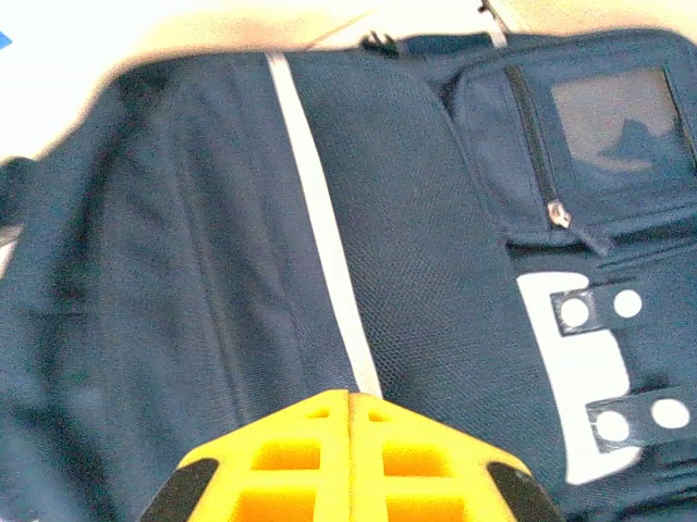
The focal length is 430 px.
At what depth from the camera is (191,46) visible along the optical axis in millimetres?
343

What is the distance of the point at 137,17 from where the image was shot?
29.9cm

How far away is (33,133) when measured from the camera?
1.083ft

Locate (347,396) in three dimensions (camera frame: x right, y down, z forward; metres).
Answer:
(0.000, 0.028, 0.088)

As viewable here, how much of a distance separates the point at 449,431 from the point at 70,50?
0.349 metres

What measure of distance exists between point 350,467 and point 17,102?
1.207ft

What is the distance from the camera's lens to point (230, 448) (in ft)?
0.220

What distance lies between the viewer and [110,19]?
0.950ft

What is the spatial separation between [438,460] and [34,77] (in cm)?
36.2

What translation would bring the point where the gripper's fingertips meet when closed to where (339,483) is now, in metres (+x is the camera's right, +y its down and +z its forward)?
(-0.002, -0.003, -0.036)

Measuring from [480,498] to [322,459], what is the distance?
0.023m

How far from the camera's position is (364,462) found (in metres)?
0.064

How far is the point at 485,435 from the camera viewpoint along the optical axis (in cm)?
16.8

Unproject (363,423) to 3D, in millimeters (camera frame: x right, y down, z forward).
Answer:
(3, 29, 75)

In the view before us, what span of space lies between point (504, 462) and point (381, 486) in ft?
0.065

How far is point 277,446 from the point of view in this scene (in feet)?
0.234

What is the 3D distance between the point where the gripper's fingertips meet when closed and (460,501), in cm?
3.8

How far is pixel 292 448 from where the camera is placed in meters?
0.072

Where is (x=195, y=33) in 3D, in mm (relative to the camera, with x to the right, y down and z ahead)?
(-119, -180, 334)
